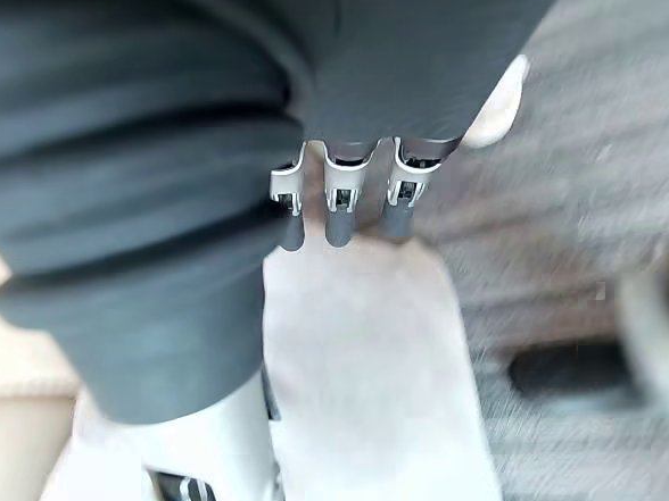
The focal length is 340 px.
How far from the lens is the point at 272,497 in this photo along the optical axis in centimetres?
7.7

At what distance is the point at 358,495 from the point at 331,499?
19 mm

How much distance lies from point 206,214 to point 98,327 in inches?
0.93

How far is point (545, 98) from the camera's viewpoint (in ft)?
1.397

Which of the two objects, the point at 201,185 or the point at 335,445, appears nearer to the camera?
the point at 201,185

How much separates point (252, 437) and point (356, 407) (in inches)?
7.31

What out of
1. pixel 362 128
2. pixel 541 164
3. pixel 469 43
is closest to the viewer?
pixel 469 43

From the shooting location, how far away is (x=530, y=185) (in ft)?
1.328

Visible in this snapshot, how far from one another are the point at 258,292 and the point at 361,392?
0.204 m

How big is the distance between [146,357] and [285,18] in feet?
0.186

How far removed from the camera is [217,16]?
0.045 meters

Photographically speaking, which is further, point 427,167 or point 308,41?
point 427,167

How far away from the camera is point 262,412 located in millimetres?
71

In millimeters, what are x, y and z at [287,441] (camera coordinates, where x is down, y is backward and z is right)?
(118, -206, -29)

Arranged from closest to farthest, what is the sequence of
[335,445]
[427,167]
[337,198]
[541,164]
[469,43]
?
[469,43]
[427,167]
[337,198]
[335,445]
[541,164]

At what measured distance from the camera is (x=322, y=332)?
25.9 cm

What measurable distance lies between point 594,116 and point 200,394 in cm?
48.7

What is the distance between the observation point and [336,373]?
0.245 meters

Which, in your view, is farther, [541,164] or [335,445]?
[541,164]

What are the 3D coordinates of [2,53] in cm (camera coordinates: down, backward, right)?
(-2.1, -3.4, -3.4)

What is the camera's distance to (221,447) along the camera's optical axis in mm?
63

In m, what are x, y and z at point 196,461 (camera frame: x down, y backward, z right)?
(0.040, -0.062, -0.026)

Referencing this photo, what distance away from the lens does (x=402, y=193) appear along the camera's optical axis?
0.504 ft
